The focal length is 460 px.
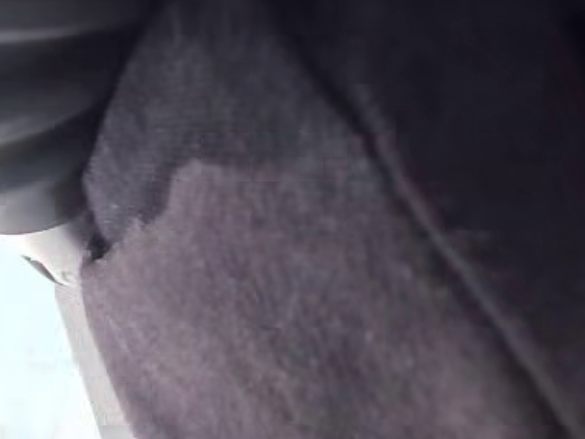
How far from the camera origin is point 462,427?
0.206 ft

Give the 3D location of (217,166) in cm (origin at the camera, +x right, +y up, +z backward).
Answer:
(-1.0, 0.7, -6.2)

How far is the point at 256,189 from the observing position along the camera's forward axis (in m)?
0.061

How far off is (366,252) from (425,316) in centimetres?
1.0

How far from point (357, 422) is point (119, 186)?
0.048 metres

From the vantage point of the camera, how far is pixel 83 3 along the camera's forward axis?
0.050 meters

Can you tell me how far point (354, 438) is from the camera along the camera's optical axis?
6.5cm

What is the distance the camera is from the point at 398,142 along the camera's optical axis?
0.053 m

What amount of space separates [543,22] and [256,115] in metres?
0.033

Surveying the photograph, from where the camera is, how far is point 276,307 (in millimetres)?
64

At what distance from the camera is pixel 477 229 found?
5.4 centimetres

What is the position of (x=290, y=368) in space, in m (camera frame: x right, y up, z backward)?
(0.000, -0.021, -0.065)

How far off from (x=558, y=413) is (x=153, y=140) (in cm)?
5.9

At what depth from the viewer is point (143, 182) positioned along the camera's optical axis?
2.59 inches

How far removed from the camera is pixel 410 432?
0.066 m

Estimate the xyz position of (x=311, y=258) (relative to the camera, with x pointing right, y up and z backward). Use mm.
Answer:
(2, -5, -61)

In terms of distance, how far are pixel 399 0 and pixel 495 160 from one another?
0.81 inches
